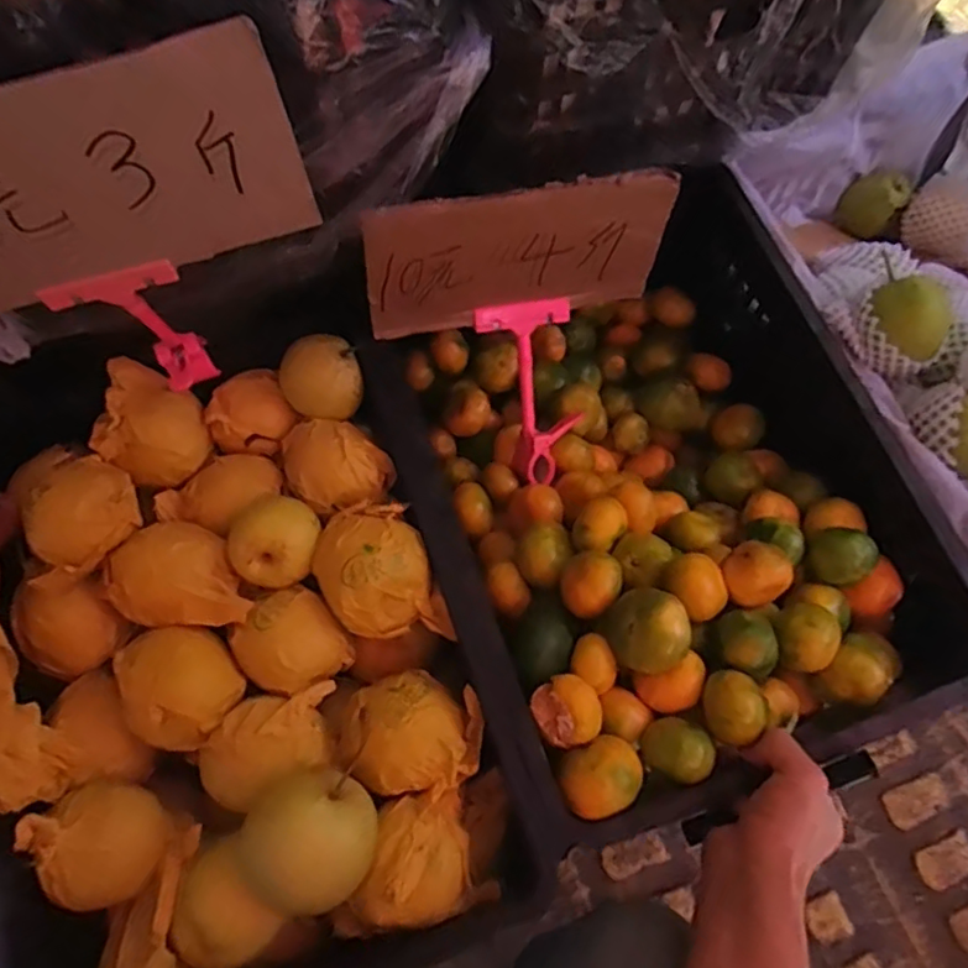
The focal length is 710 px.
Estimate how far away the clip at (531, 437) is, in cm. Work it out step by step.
Edge pixels: (520, 302), (540, 484)
Actual size ≈ 16.4 cm
Size in the image = sqrt((540 - 520)^2 + (484 - 302)^2) = 183 px
Depth = focal length * actual size / size in the image = 710 * 16.4 / 183 = 63.6 cm
